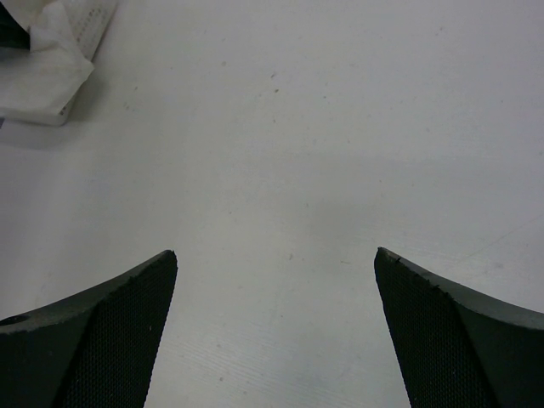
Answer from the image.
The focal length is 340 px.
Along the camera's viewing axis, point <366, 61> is 43.0cm out.
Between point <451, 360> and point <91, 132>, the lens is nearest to point <451, 360>.
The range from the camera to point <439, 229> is 35.0cm.
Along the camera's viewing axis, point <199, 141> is 48.0cm out.
